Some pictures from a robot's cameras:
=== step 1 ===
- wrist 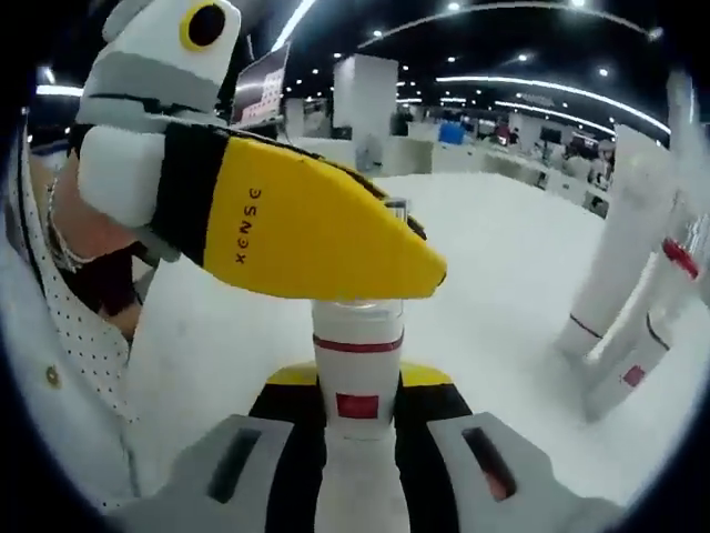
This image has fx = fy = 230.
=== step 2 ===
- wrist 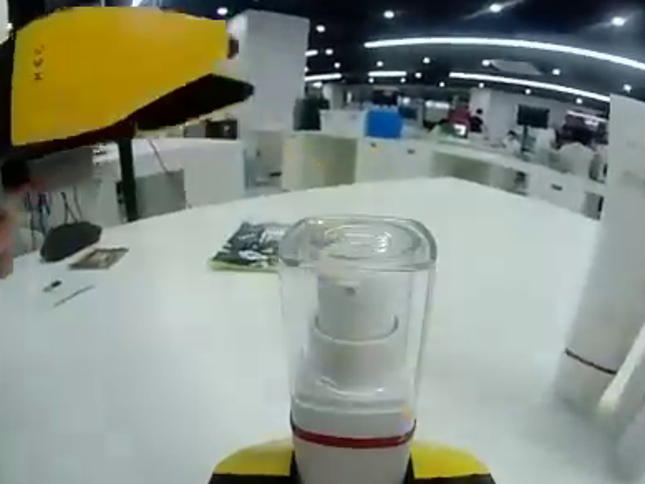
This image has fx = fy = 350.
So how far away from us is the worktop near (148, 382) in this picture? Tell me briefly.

0.196 m from the camera.

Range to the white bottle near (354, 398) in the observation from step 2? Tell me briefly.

Around 0.072 m.

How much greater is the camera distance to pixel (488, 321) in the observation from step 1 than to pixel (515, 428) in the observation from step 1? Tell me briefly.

Looks like 0.092 m.

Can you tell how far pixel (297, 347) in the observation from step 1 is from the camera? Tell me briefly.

Around 0.177 m.

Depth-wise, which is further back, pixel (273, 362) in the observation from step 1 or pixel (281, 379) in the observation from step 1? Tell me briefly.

Pixel (273, 362) in the observation from step 1 is more distant.

